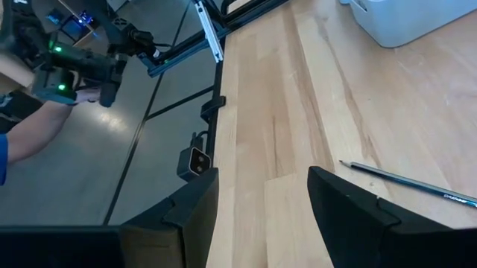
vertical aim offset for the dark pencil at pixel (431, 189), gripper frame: Down by 0.069m
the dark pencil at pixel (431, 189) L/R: Right
